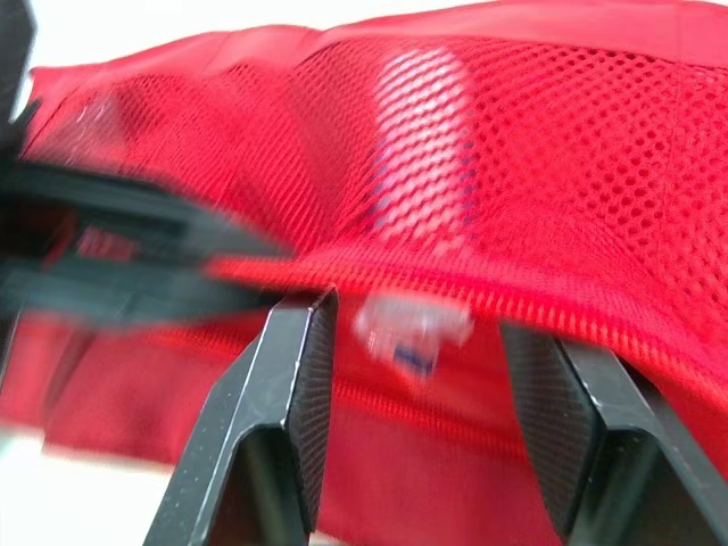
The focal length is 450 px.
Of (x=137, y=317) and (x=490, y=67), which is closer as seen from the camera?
(x=137, y=317)

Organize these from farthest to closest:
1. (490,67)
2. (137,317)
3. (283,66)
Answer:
(283,66)
(490,67)
(137,317)

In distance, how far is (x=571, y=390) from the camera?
64 mm

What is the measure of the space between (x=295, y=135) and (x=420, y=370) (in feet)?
0.255

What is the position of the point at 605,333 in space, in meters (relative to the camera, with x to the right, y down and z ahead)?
(0.037, 0.009, 0.068)

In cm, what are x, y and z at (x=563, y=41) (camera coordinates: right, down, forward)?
(5.5, -6.5, 12.1)

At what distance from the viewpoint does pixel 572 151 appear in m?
0.108

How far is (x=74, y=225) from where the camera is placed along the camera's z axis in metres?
0.097

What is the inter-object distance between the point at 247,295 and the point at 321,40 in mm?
108

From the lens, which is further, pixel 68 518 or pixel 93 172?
pixel 68 518

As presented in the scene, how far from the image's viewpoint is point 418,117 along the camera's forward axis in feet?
0.374

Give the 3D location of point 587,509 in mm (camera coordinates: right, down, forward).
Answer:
(32, 34, 63)

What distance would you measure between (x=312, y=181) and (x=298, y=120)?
0.027 metres

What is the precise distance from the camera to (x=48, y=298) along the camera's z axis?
9.3 cm

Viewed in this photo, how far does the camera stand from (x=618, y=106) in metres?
0.111

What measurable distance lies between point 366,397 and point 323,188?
57 millimetres

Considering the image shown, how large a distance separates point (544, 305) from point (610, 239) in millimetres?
39

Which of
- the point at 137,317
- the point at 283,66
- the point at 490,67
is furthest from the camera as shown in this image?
the point at 283,66

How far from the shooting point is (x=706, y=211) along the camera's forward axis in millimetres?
98

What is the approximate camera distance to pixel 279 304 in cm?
8.6

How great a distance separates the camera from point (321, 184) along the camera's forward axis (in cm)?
12.0

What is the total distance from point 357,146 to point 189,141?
0.067 metres

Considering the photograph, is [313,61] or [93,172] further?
[313,61]
